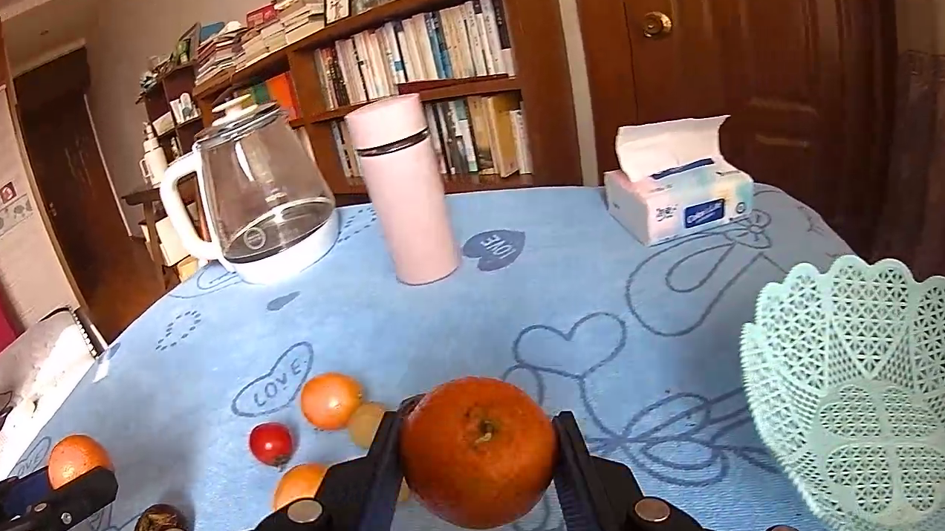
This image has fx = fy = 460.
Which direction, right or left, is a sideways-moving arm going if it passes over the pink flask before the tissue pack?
right
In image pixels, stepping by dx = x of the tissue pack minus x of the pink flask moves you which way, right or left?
right
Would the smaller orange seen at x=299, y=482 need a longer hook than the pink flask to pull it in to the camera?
no
